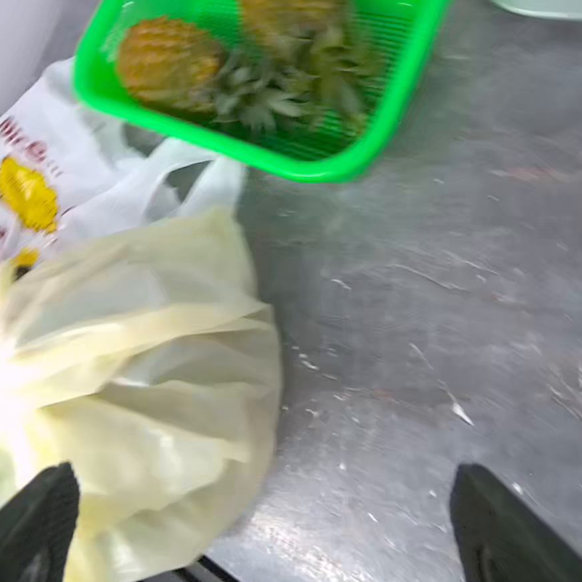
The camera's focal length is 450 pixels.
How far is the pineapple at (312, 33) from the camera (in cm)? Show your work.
Physical size ≈ 7.5 cm
Opposite edges: (274, 57), (351, 9)
Size in the image = √((351 − 274)² + (57 − 9)²) = 91 px
Depth = focal length × physical size / size in the image = 450 × 7.5 / 91 = 37.1 cm
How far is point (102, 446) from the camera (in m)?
0.221
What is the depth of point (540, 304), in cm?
34.5
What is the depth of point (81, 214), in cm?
52.6
